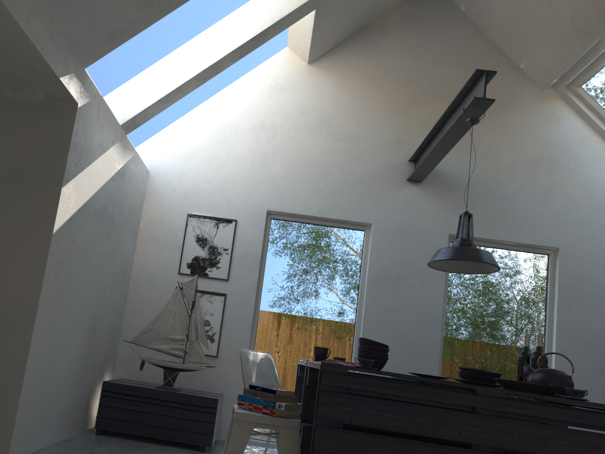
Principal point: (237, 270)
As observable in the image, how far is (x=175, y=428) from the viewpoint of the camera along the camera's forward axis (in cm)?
395

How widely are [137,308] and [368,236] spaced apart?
2.25m

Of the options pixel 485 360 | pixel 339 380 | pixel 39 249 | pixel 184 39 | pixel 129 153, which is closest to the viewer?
pixel 339 380

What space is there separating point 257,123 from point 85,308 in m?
2.48

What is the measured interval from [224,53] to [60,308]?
2328 mm

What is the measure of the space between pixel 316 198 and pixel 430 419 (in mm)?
2908

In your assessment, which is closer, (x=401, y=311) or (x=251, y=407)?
(x=251, y=407)

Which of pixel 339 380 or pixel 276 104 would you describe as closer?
pixel 339 380

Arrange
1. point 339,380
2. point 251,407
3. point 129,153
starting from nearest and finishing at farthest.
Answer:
point 339,380 < point 251,407 < point 129,153

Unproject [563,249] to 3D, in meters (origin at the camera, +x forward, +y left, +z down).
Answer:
(4.66, -2.93, -0.19)

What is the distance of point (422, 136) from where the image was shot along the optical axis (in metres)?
4.89

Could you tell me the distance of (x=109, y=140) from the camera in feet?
12.4

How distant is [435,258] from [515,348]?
1999 millimetres

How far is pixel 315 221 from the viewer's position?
4.87m

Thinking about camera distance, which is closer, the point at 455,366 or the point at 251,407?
the point at 251,407

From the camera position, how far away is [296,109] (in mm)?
4998

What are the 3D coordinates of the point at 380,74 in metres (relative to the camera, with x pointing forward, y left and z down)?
(5.01, -1.40, -1.91)

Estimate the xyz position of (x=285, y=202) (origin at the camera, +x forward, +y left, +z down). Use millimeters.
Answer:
(4851, -443, -644)

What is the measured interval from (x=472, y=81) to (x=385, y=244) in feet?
5.48

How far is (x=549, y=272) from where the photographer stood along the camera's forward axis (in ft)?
15.4

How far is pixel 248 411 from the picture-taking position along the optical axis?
2.64 m

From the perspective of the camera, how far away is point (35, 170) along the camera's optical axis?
3.11 metres

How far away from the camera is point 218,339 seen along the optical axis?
467cm
